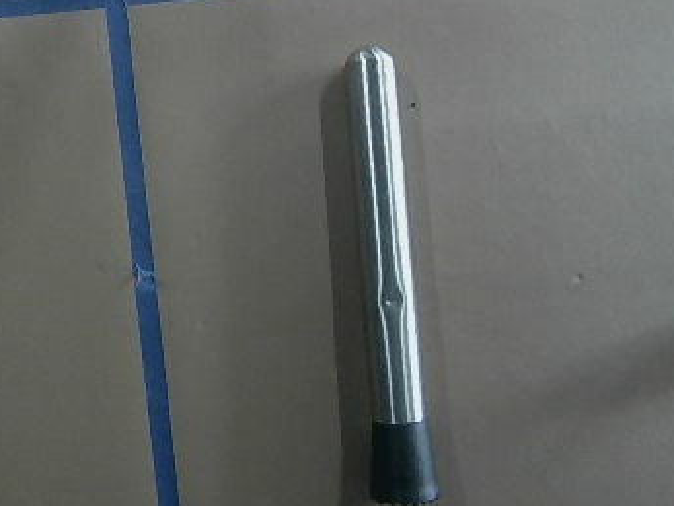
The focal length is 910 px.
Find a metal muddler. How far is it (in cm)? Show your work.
Pixel: (404, 462)
Endpoints: (379, 46), (405, 505)
Size in the image = √((405 - 379)² + (505 - 46)²) = 460 px
Actual size ≈ 20.7 cm
Distance from the camera = focal length · actual size / size in the image = 910 · 20.7 / 460 = 41.0 cm
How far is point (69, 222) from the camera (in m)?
0.422
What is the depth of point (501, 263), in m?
0.434
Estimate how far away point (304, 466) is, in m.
0.422
